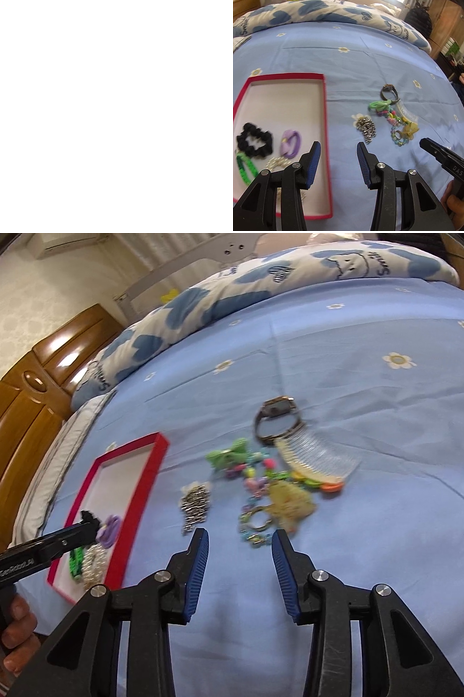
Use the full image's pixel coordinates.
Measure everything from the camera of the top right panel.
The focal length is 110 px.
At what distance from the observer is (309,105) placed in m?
0.218

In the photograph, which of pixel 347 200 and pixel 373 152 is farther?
pixel 373 152

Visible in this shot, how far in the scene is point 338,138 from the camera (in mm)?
197

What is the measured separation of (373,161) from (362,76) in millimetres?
270

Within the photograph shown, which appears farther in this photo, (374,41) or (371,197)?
(374,41)

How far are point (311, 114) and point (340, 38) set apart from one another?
1.344 feet

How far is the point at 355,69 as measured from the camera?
314mm

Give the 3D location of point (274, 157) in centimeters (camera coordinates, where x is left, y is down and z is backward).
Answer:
(12.3, 7.2, -14.6)

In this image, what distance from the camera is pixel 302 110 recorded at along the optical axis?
0.682ft

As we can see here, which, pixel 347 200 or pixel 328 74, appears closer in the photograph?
pixel 347 200

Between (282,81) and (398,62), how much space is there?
0.474 metres

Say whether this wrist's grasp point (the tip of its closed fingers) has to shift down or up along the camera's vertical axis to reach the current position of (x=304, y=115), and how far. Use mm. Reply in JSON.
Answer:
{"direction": "up", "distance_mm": 36}

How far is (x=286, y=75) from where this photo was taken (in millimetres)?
222

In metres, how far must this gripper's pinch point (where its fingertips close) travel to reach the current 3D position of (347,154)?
0.065

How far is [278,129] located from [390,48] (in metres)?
0.637

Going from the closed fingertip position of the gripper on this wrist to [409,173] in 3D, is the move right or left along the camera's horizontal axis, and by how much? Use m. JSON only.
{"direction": "right", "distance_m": 0.060}

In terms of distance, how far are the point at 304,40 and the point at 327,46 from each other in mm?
111

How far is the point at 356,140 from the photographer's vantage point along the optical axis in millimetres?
204

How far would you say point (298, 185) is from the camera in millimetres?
59

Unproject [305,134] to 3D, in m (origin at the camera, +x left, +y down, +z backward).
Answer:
(0.078, 0.033, -0.185)

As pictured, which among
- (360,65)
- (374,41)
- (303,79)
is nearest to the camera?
(303,79)

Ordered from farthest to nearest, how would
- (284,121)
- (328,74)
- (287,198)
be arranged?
(328,74) → (284,121) → (287,198)

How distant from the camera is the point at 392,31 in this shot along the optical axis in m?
0.634

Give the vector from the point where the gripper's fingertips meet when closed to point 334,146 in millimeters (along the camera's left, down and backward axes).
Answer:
(13, 19, -57)

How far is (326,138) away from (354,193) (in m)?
0.107

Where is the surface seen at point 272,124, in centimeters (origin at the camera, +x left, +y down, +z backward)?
(14.7, 1.6, -17.5)

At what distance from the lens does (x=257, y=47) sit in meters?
0.283
